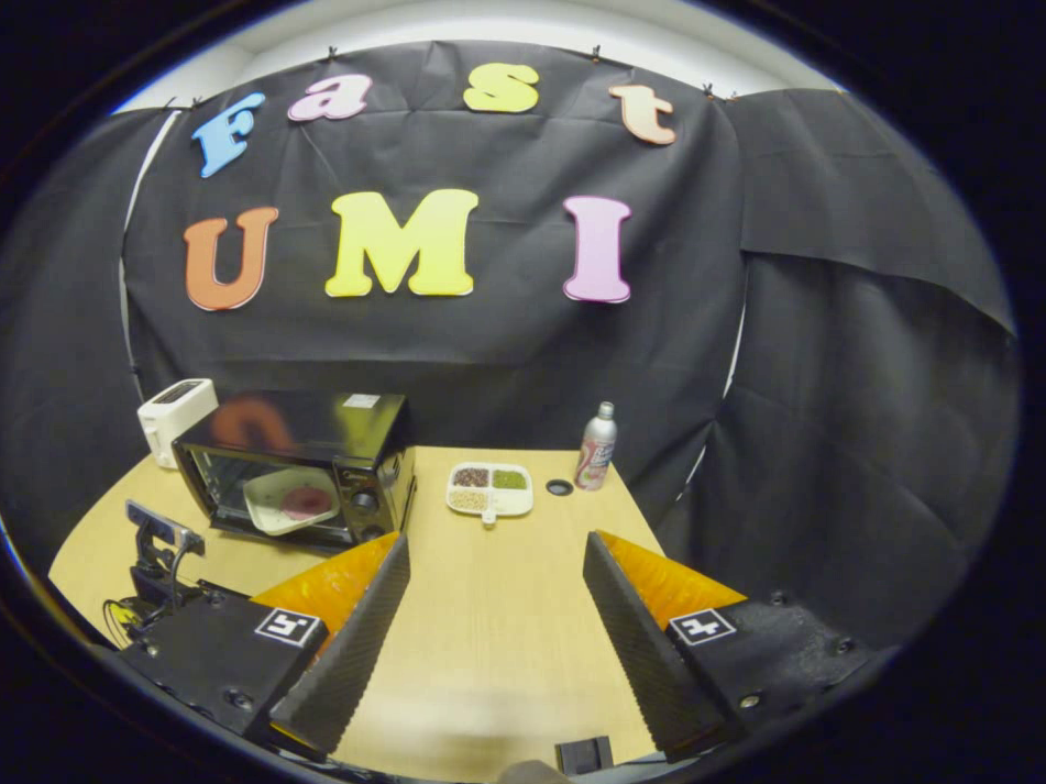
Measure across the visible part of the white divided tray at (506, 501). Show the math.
True size ≈ 15.7 cm
Edges: (447, 493), (531, 493)
Size in the image = 531 - 447 = 84 px
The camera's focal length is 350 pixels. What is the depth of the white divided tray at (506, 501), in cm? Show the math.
Distance = focal length × true size / size in the image = 350 × 15.7 / 84 = 65.4 cm
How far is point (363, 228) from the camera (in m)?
0.649
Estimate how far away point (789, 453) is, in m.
0.587
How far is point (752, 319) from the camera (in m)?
0.704
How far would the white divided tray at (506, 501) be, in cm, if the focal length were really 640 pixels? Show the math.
Distance = focal length × true size / size in the image = 640 × 15.7 / 84 = 119.6 cm
